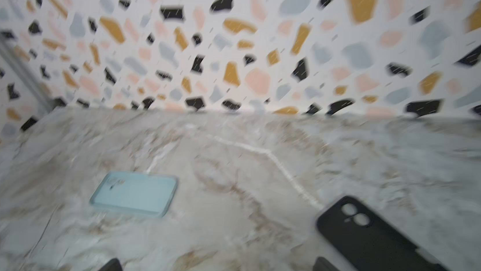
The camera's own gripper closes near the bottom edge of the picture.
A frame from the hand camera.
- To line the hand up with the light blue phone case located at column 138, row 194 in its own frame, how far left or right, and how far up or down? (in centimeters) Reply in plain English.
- The sideways and vertical offset from the gripper's axis to the light blue phone case located at column 138, row 194 is 14.1 centimeters to the left and 12.6 centimeters down.
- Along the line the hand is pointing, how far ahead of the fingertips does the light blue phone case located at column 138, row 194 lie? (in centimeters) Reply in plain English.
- Measured along the approach axis, the fingertips are short of the light blue phone case by 22.5 centimeters.
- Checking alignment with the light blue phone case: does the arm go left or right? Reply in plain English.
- For alignment with the light blue phone case, the direction of travel is left.
